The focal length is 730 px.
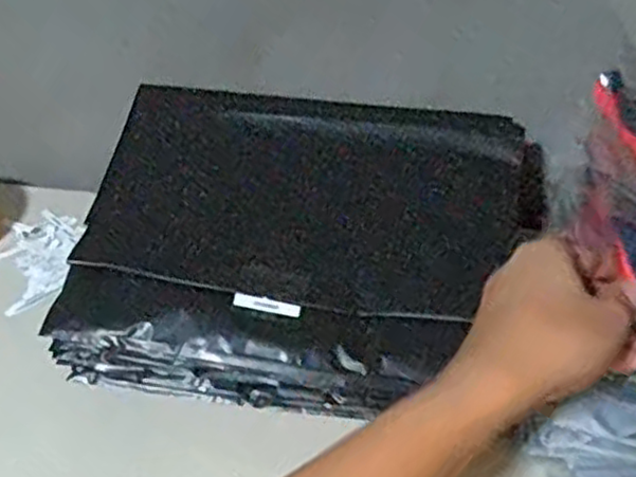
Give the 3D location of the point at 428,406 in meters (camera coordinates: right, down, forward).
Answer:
(0.049, 0.075, 0.321)

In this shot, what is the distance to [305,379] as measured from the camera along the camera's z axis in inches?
18.72

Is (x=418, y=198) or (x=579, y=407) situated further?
(x=418, y=198)

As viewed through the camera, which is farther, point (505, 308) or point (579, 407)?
point (579, 407)

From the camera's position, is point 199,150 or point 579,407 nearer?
point 579,407

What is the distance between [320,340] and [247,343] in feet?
0.158

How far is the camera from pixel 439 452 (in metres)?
0.312

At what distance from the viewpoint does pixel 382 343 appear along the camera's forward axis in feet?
1.667

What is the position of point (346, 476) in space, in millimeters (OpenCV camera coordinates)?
(12, 100, 299)

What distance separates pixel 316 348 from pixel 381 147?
0.186 m

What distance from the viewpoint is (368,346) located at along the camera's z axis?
50.2 cm

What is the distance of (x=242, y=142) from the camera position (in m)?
0.572

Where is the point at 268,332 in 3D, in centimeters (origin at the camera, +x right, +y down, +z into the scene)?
(-3.3, 6.2, 47.5)

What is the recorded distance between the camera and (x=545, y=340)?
1.153 ft

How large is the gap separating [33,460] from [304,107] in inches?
14.38

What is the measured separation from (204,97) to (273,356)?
8.95 inches

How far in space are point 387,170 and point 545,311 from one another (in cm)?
23.5

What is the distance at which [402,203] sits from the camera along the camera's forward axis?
0.566 metres

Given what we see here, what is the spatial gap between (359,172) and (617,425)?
25.7 centimetres

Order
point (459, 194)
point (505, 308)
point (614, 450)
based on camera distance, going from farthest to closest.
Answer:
1. point (459, 194)
2. point (614, 450)
3. point (505, 308)

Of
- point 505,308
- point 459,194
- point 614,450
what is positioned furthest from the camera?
point 459,194

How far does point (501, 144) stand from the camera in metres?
0.570

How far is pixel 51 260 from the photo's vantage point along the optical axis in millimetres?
637
